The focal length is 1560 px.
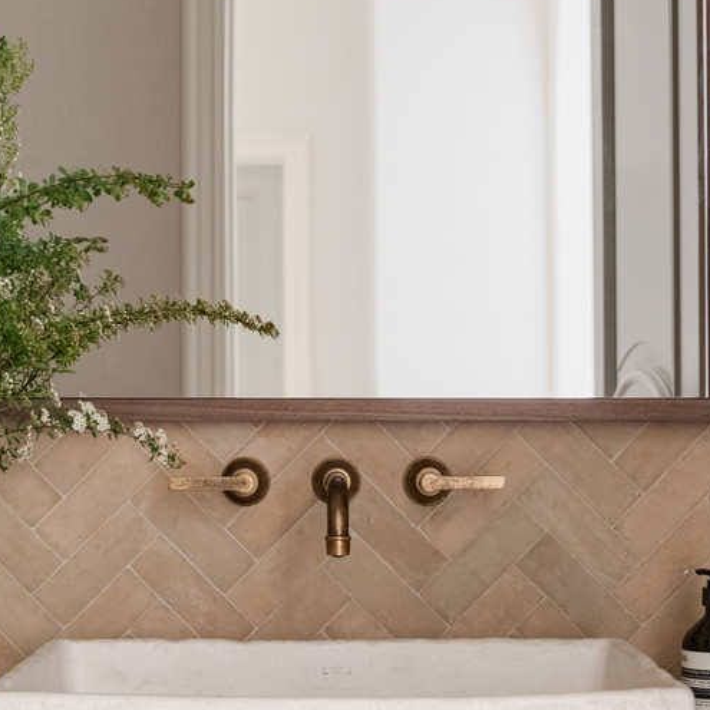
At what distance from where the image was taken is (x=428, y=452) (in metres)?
1.82

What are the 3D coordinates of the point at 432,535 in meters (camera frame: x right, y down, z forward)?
(0.09, 0.21, 1.82)

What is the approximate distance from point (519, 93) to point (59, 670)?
2.71ft

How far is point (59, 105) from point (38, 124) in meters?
0.03

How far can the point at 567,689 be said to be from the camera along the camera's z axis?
67.8 inches

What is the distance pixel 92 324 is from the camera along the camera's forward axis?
1688 mm

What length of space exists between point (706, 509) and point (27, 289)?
816 millimetres

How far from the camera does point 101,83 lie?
1814mm

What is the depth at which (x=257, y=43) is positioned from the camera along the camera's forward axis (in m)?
1.81

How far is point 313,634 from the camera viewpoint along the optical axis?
182 centimetres

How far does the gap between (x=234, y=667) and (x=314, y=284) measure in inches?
17.3

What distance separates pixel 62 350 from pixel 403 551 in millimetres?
460

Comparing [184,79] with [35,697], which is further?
[184,79]

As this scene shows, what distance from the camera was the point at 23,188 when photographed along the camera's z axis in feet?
5.71

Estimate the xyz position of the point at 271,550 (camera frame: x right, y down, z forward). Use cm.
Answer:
(-10, 23, 182)

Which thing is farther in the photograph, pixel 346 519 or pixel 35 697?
pixel 346 519

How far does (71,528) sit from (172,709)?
1.62 feet

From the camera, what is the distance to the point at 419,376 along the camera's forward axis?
1809 mm

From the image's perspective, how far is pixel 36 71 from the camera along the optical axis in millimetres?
1816

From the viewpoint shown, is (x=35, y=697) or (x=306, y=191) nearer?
(x=35, y=697)

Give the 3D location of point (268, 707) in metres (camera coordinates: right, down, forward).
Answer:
(-0.07, 0.31, 1.37)
